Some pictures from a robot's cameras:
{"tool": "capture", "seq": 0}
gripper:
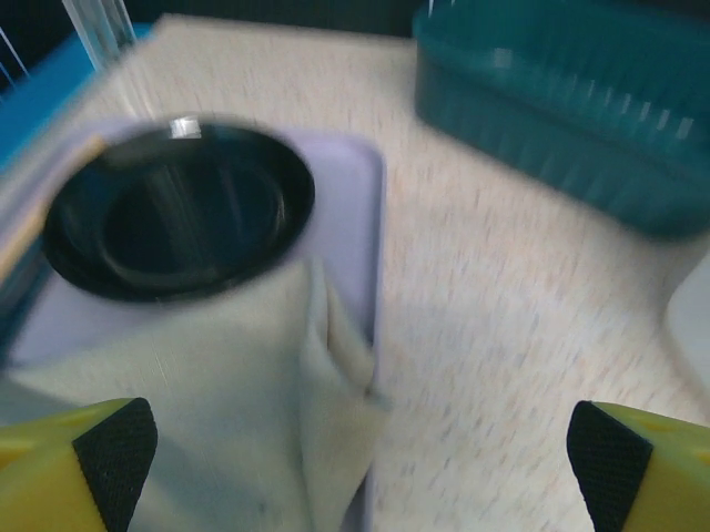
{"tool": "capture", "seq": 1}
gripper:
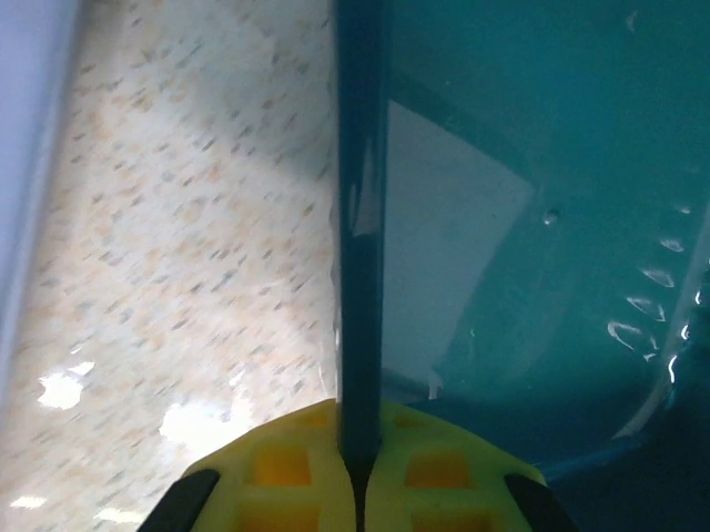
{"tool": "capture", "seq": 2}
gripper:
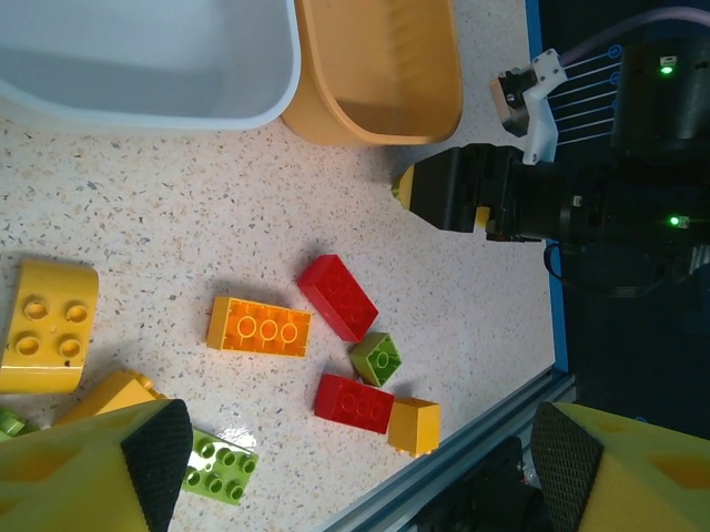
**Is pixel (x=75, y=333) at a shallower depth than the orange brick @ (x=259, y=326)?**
Yes.

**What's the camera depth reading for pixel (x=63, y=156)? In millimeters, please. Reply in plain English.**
219 millimeters.

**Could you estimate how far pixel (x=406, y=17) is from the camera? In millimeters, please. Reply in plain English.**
Pixel (x=406, y=17) sits about 388 millimeters away.

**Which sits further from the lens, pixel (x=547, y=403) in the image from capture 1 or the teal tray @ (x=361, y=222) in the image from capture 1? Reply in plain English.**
It's pixel (x=547, y=403) in the image from capture 1.

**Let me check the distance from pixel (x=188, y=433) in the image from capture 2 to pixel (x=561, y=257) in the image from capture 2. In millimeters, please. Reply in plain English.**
Roughly 693 millimeters.

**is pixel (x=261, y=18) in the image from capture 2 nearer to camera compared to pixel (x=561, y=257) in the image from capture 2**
Yes.

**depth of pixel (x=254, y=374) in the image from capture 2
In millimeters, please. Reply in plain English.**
290 millimeters, roughly.

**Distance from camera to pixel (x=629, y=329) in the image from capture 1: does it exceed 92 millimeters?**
Yes.

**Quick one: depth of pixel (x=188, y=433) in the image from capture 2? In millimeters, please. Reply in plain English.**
Pixel (x=188, y=433) in the image from capture 2 sits about 93 millimeters away.

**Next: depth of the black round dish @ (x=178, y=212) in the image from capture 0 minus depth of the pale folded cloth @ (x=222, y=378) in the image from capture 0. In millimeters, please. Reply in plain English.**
Roughly 73 millimeters farther from the camera.

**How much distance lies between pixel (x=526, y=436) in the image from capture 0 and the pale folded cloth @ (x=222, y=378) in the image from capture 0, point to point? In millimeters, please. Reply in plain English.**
It's about 135 millimeters.

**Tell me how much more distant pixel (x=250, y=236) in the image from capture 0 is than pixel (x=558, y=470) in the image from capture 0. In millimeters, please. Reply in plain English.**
Approximately 60 millimeters.

